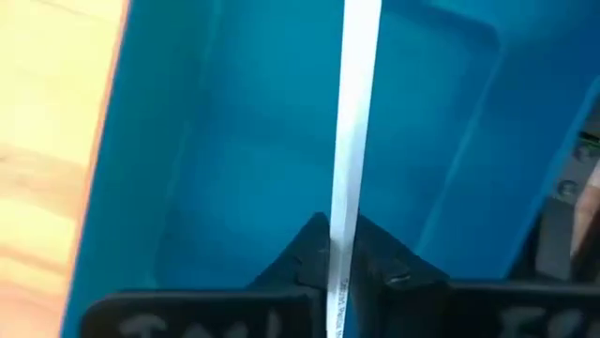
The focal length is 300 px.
Question: Could you estimate how far the point at [79, 161] is from the camera, in meters? Digits only.
Answer: 0.195

Question: Tell me which of the point at [125, 264] and the point at [308, 254] sits nearer to the lens.
Answer: point at [308, 254]

Question: How far does the camera sit from the point at [508, 257], in meters? Digits only.
Answer: 0.163

